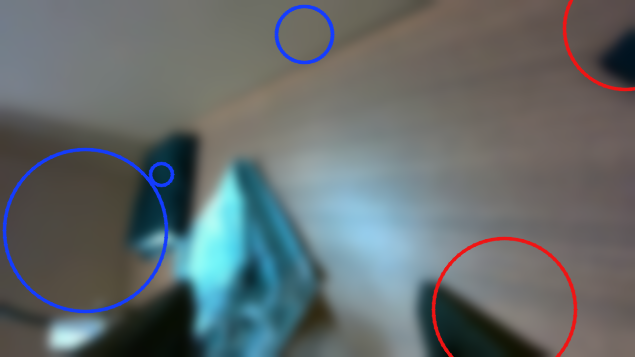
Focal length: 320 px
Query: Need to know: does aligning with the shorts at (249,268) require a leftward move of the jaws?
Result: Yes
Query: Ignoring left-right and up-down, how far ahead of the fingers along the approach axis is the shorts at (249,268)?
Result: 24.2 cm
